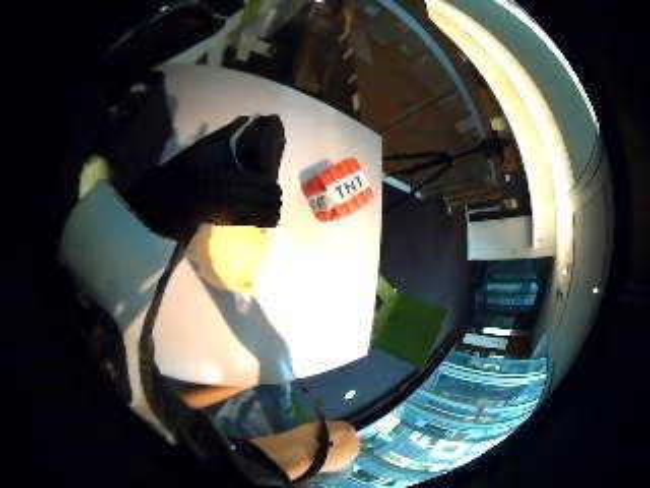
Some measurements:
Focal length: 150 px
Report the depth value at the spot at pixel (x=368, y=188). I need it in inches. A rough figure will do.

13 in.

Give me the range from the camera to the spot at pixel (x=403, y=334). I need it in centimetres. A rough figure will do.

79 cm.

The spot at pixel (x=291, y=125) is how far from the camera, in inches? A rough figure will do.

13 in.

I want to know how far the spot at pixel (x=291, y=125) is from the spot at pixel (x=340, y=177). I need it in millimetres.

219 mm.

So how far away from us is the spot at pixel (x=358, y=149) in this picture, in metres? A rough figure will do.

0.46 m.

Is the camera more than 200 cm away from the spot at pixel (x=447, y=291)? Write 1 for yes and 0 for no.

1

